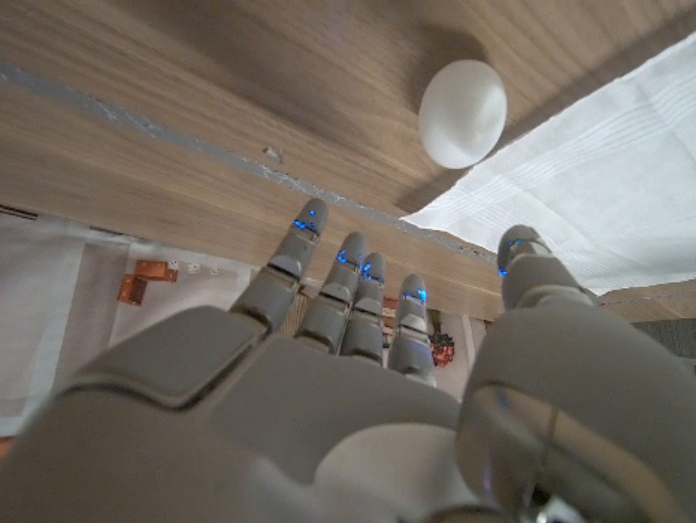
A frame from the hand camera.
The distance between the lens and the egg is 15 centimetres.
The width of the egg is 4 centimetres.
